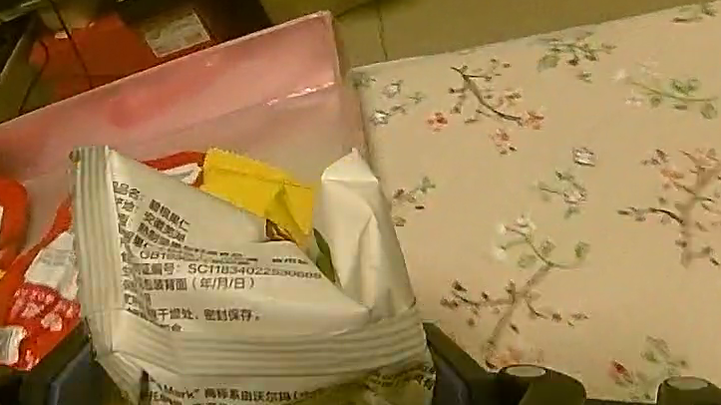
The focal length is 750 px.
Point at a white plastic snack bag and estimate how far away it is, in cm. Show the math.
Pixel: (244, 360)
Endpoints: (89, 324), (420, 320)
Size in pixels = √((420 − 89)² + (324 − 320)²) = 331 px
Physical size ≈ 5.4 cm
Depth = focal length × physical size / size in pixels = 750 × 5.4 / 331 = 12.2 cm
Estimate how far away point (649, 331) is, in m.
0.24
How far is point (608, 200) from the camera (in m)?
0.27
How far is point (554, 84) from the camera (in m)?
0.32
